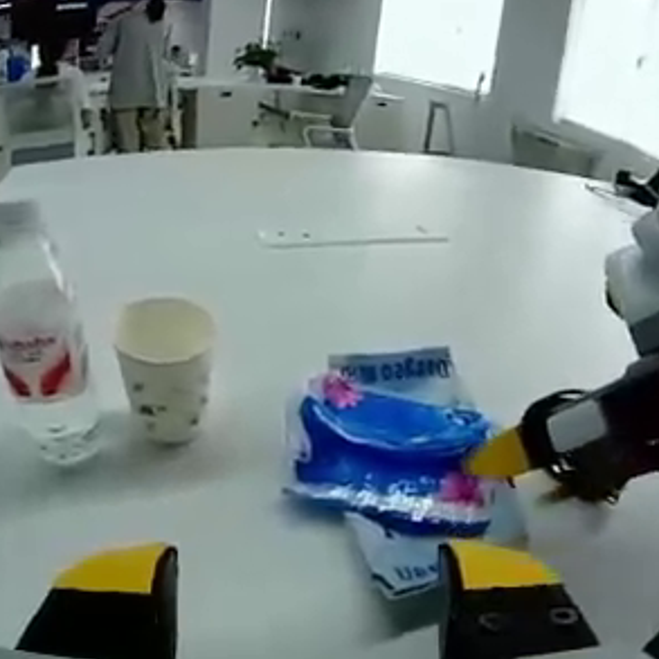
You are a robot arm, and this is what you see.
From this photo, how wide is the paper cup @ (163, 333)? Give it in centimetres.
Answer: Roughly 5.4cm
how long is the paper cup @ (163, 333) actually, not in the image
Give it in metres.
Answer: Roughly 0.096m
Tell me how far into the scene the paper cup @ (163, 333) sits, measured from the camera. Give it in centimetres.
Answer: Roughly 30.6cm
